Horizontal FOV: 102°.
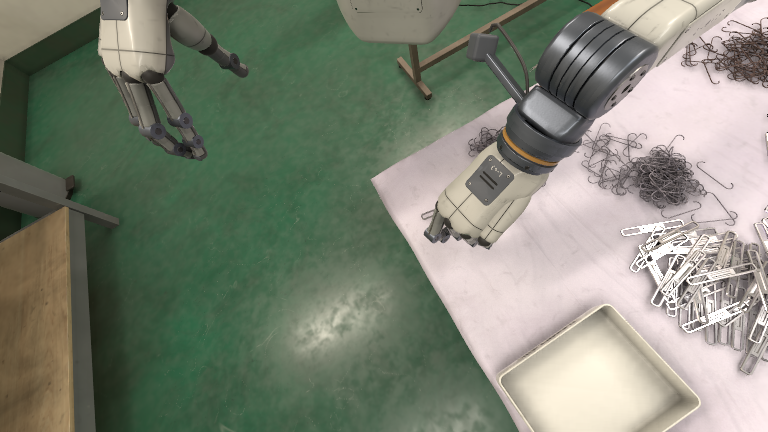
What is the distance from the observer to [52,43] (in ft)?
7.427

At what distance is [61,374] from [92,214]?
74.3 centimetres

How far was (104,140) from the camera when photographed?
1.876m

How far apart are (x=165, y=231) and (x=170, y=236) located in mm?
47

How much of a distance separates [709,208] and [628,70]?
348mm

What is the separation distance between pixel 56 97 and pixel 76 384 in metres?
2.156

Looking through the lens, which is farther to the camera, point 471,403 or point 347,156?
point 347,156

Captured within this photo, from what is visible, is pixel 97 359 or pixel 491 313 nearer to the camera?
pixel 491 313

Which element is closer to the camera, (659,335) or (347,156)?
(659,335)

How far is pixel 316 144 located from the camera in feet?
4.992

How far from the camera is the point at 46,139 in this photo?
200.3cm

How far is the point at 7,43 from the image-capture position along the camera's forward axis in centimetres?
216.6

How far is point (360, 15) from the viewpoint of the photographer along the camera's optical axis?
1.924 ft

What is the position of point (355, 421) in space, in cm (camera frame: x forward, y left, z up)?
(104.0, 9.5, -68.6)

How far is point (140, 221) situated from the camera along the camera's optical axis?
1.573m

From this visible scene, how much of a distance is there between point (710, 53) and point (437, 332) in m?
0.952

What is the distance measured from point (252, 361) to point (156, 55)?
1190mm

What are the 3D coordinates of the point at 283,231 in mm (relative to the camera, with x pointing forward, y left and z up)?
(1376, 443, -68)

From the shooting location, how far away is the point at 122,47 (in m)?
0.266

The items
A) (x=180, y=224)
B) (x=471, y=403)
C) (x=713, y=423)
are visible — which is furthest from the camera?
(x=180, y=224)

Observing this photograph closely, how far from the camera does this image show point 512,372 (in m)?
0.385

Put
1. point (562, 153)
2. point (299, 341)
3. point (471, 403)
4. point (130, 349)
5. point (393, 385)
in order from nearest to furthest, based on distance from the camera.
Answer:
point (562, 153) < point (471, 403) < point (393, 385) < point (299, 341) < point (130, 349)

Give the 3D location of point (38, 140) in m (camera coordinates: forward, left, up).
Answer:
(2.017, 2.236, 0.489)
